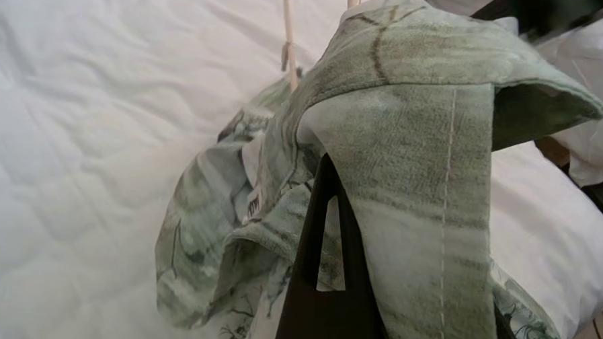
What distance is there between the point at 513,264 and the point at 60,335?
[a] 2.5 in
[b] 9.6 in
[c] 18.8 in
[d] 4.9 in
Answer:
c
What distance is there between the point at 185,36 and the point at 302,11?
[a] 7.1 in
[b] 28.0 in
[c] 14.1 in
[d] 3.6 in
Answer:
a
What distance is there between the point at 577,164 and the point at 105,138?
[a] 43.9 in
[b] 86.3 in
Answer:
a
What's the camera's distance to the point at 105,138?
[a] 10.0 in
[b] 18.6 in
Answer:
b
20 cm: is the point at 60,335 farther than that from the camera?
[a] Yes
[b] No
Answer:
a
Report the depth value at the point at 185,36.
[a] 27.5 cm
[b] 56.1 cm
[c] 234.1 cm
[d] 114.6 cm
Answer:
b
